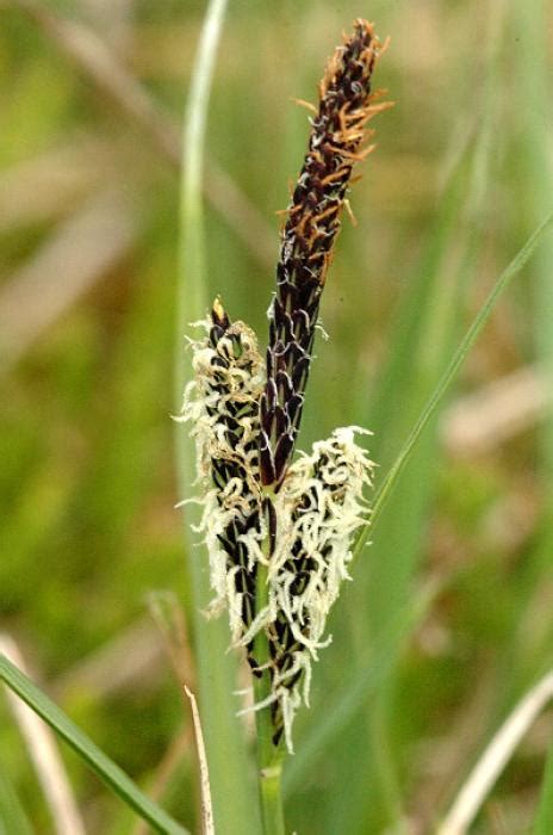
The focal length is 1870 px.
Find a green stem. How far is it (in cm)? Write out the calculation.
Location: (266, 727)
Opposite edges: (266, 543), (273, 834)
Size in pixels = sqrt((273 - 266)^2 + (834 - 543)^2) = 291 px
True size: about 1.4 cm
Distance from the camera = focal length * true size / size in pixels = 1870 * 1.4 / 291 = 9.0 cm
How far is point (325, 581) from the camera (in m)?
0.09
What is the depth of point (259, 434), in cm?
8.5
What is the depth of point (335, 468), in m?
0.09
